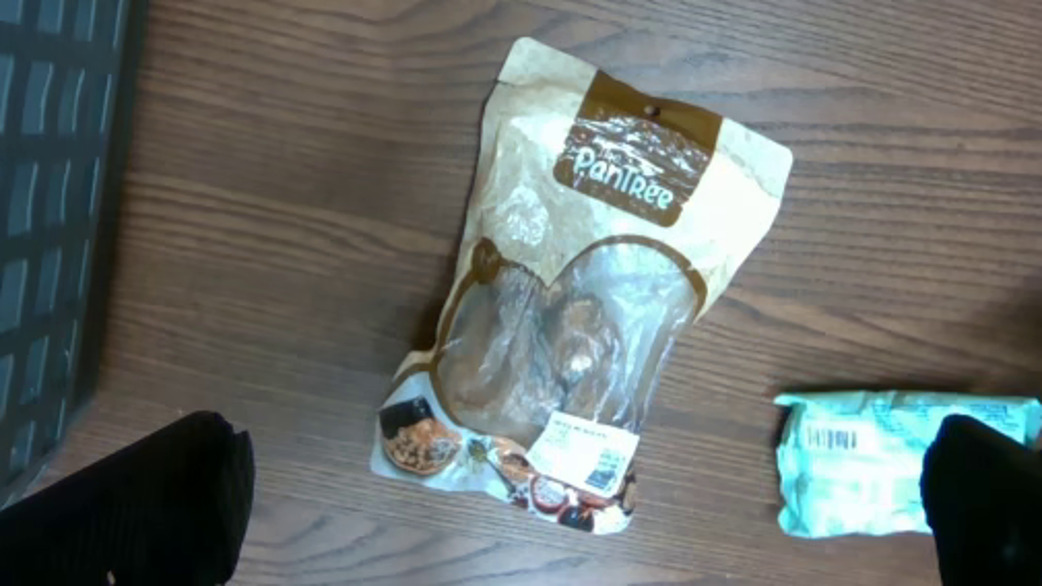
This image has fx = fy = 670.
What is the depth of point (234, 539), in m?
0.093
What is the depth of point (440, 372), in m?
0.324
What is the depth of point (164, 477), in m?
0.077
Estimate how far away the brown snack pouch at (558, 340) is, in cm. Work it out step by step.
True size ≈ 21.4 cm
Opposite edges: (496, 496), (655, 100)
Apparent size = √((655 - 496)² + (496 - 100)²) = 427 px
Depth = focal length × true size / apparent size = 670 × 21.4 / 427 = 33.6 cm
